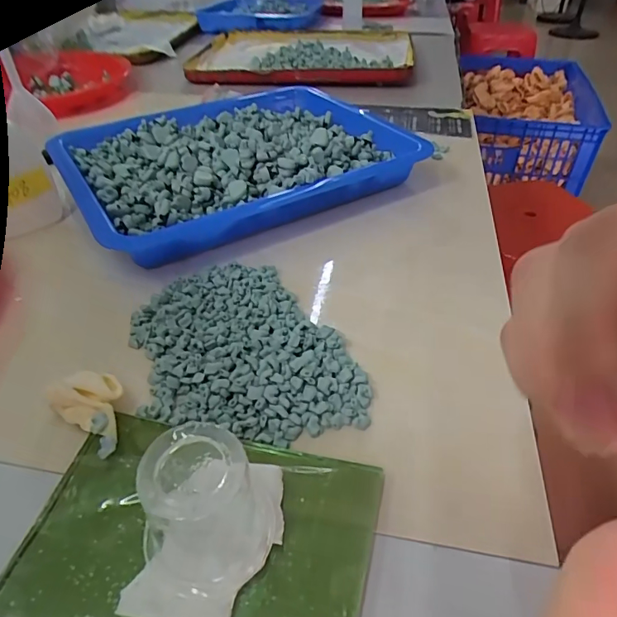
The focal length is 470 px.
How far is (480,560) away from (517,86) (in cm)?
215.7

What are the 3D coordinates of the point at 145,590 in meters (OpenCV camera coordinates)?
(-0.045, 0.078, 0.131)

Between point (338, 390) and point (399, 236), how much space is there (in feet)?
0.397

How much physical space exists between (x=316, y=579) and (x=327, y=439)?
49 millimetres

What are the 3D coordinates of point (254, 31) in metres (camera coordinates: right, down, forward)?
(-0.071, -0.366, 0.623)

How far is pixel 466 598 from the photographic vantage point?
13.6 cm

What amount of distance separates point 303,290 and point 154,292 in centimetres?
7.5

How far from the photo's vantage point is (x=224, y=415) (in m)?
0.178

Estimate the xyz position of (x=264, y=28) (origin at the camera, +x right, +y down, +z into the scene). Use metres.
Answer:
(-0.059, -0.373, 0.631)

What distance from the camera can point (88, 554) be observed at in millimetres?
141

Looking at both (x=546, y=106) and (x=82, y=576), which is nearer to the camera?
(x=82, y=576)

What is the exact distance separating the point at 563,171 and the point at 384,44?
1.129 meters

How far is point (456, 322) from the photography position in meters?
0.221

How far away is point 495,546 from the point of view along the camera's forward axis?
0.479ft

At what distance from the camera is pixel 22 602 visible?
0.131 metres

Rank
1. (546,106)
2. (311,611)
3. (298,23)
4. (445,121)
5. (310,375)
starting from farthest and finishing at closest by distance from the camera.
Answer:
(546,106) → (298,23) → (445,121) → (310,375) → (311,611)

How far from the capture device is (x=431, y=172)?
339mm

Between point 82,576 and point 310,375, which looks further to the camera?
point 310,375

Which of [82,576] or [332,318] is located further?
[332,318]

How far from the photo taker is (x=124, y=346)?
21.3cm

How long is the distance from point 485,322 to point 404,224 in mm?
91

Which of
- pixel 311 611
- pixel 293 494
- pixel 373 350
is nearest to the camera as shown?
pixel 311 611

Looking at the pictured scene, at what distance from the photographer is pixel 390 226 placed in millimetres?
281
